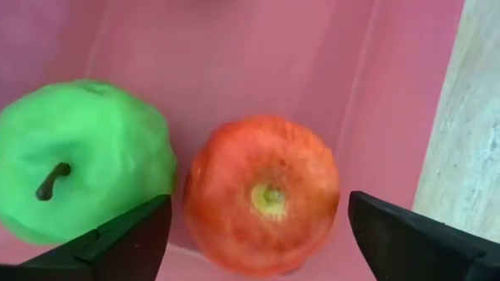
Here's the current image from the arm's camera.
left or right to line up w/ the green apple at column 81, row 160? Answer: Left for the green apple at column 81, row 160.
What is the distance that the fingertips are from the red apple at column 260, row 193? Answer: Around 0.4in to the red apple at column 260, row 193.
